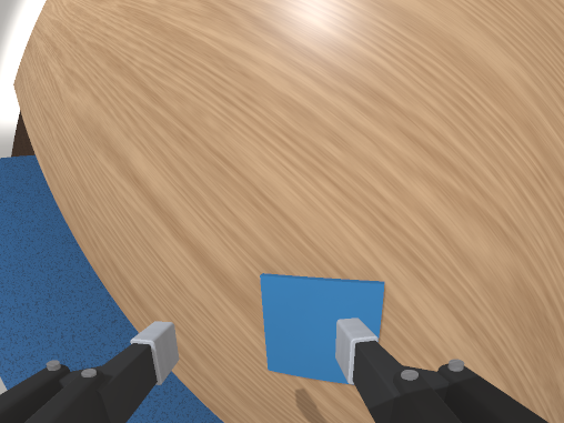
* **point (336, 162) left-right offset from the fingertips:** 0.055 meters to the right
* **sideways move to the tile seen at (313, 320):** 0.042 meters to the right
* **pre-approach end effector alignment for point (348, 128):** 0.062 meters to the right, 0.123 meters up
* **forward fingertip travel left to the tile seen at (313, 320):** 0.106 meters
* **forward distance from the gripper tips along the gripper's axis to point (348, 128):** 0.074 meters
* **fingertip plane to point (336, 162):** 0.082 meters
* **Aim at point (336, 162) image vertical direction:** up
